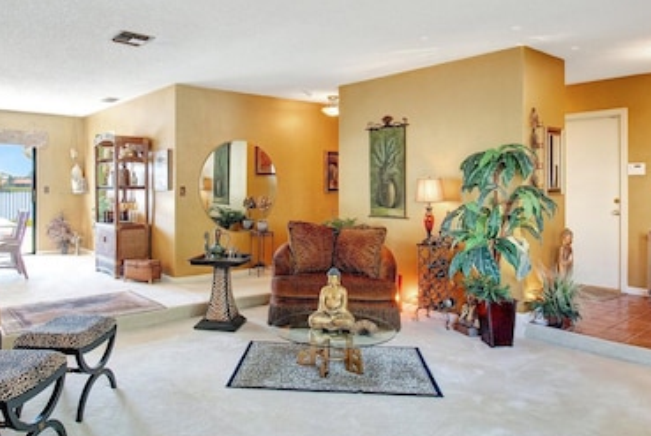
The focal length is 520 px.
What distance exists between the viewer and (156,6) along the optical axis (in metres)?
3.61

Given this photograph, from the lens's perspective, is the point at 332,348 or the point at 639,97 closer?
the point at 332,348

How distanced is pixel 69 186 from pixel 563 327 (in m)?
8.42

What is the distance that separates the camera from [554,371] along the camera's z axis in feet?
13.1

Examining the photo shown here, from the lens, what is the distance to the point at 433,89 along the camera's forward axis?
5618 millimetres

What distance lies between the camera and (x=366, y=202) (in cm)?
642

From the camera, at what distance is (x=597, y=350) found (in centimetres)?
444

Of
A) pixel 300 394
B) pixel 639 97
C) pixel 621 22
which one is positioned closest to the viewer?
pixel 300 394

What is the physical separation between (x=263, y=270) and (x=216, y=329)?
262cm

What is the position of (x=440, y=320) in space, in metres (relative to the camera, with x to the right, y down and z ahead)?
(1.12, 1.01, 5.37)

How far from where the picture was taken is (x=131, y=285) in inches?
255

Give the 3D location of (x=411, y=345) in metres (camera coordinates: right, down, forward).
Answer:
(0.71, 1.06, 4.54)

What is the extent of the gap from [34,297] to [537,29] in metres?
5.73

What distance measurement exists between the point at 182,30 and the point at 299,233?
7.33 feet

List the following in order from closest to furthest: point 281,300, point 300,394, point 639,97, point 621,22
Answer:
1. point 300,394
2. point 621,22
3. point 281,300
4. point 639,97

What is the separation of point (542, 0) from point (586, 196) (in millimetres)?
3698

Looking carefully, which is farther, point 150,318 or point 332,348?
point 150,318

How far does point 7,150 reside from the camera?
28.8 ft

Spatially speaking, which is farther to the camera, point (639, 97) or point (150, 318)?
point (639, 97)

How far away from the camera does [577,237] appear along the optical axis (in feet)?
22.4

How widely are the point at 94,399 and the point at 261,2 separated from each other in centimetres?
287

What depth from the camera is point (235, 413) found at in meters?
3.10

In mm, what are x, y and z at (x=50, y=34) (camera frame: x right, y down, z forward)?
(-2369, -1575, 4236)
